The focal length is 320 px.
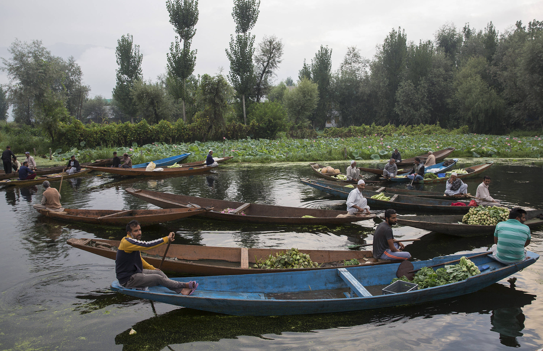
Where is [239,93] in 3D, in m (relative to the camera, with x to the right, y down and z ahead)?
(-3.21, -8.32, 32.16)

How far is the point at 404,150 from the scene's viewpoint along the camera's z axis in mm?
21219

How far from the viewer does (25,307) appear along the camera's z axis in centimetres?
491

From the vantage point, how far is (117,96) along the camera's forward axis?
37.7m

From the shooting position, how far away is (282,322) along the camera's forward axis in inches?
172

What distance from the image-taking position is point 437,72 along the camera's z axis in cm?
3866

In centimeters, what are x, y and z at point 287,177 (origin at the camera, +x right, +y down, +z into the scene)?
(77, 10, 1537)

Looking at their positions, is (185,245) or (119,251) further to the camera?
(185,245)

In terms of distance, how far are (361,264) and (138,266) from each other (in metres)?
3.37

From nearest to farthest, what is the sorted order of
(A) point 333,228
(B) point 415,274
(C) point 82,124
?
(B) point 415,274 < (A) point 333,228 < (C) point 82,124

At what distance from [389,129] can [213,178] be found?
87.9ft

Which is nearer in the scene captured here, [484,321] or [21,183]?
[484,321]

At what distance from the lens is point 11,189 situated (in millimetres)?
13914

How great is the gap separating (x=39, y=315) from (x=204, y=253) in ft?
8.33

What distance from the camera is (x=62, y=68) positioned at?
42.4 meters

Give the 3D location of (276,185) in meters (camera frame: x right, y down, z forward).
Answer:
(0.20, 0.43, 13.55)

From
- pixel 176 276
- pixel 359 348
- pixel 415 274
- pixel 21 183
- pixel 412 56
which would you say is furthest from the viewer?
pixel 412 56

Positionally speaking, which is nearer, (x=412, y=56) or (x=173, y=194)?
(x=173, y=194)

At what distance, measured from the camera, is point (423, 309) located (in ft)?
15.1

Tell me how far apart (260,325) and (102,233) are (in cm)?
555

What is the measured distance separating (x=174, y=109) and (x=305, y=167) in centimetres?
2917

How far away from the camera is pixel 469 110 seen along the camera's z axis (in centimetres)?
3466

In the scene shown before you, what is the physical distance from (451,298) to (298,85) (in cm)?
3726
